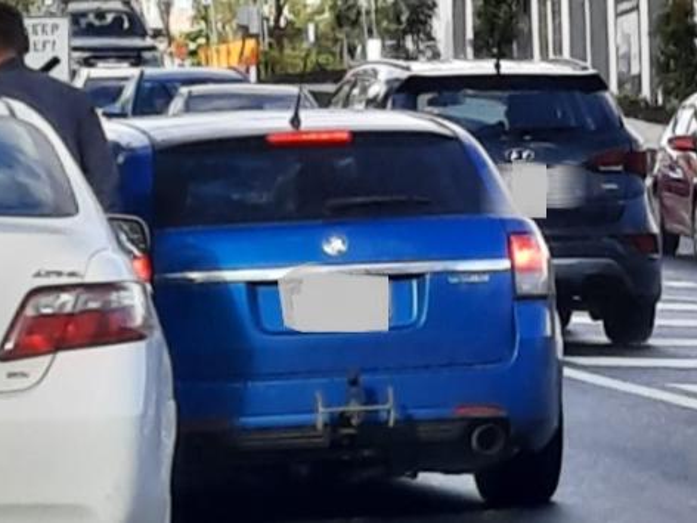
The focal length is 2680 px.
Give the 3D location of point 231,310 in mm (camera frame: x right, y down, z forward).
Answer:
(-389, 164, 8881)

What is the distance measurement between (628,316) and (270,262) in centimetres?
726

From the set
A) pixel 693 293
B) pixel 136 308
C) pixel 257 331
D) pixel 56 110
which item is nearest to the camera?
pixel 136 308

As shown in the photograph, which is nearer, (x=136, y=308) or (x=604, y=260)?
(x=136, y=308)

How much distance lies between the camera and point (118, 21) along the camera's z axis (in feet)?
174

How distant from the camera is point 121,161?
9.76m

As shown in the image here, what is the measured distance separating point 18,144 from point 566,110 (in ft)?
26.9

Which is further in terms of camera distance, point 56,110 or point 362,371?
point 56,110

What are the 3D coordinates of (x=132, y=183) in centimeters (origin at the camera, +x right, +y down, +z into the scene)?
(-77, -27, 950)

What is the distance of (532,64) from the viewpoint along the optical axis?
15.8 meters

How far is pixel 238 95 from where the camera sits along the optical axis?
24043mm

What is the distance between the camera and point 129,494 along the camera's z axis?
6.49 m

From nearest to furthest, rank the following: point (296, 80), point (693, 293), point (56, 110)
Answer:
point (56, 110) < point (693, 293) < point (296, 80)

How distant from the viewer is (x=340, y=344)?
29.4ft

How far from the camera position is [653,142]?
131ft

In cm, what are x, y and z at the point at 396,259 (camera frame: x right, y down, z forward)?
(16, -1, 900)

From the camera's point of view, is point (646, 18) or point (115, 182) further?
point (646, 18)

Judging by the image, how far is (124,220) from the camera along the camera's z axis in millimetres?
8310

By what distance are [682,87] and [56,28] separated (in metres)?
17.6

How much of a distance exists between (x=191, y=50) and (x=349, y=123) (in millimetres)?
66820

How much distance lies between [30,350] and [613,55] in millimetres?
49152

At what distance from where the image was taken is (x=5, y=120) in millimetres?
7719

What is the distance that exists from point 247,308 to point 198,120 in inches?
49.8
